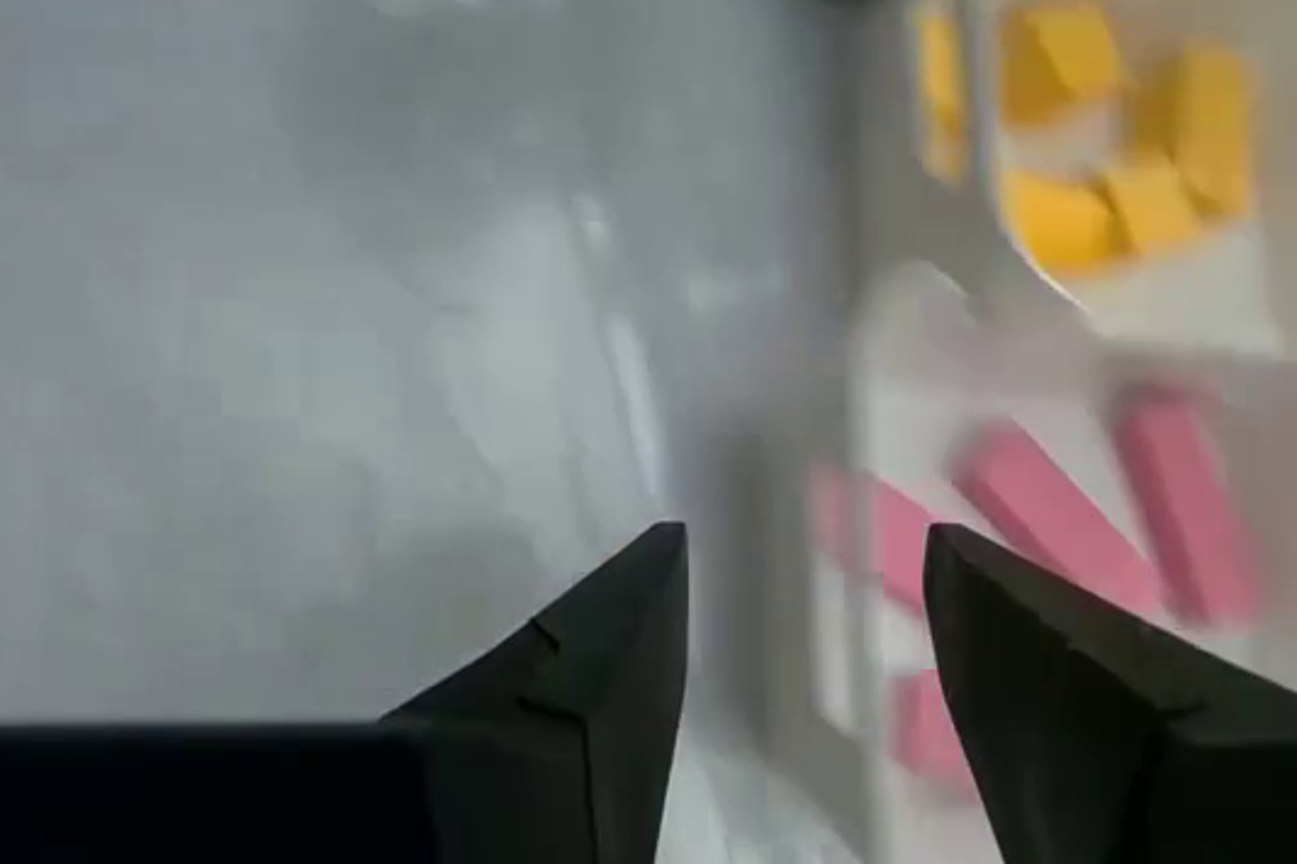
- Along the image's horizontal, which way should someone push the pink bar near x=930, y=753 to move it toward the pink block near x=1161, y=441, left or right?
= right
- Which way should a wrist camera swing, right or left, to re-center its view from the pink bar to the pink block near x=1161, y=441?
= right
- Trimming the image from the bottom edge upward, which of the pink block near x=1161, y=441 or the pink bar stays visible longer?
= the pink block
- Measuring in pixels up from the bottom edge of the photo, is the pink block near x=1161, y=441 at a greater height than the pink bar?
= yes
